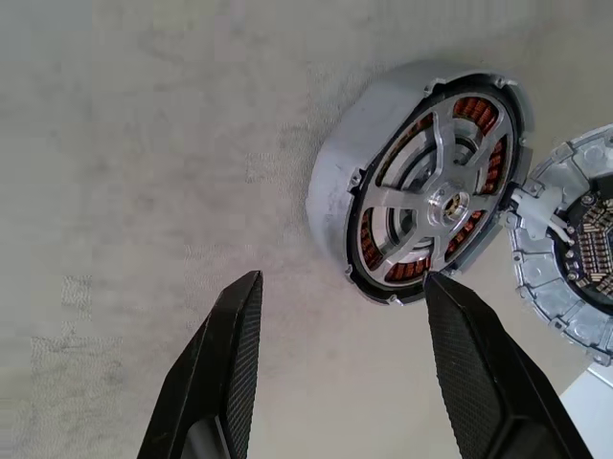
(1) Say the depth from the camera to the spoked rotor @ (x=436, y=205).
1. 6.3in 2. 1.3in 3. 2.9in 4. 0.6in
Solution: 1.
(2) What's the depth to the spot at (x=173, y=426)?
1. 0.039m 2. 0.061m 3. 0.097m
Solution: 2.
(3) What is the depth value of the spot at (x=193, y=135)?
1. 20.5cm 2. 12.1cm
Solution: 2.
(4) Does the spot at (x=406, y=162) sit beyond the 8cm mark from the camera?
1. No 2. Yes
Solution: 2.
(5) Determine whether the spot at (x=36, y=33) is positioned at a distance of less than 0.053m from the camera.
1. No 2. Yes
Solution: 1.
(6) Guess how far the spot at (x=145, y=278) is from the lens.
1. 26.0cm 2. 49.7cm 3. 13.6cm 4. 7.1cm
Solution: 3.
